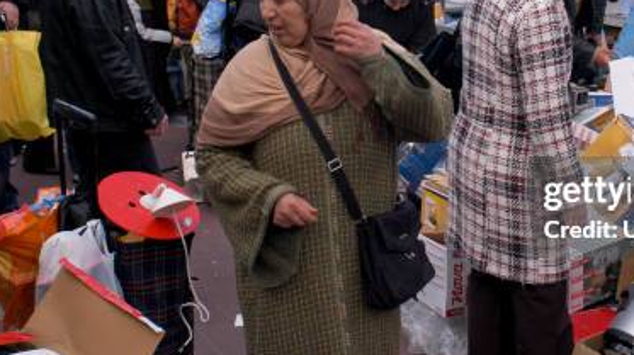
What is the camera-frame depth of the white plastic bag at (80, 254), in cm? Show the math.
Edges: (36, 290), (122, 290)
Real size parallel to the image plane ~ 30.0 cm
Size in the image = 122 - 36 = 86 px
Focal length ~ 860 px
Distance from the camera = focal length * real size / size in the image = 860 * 30.0 / 86 = 300.0 cm
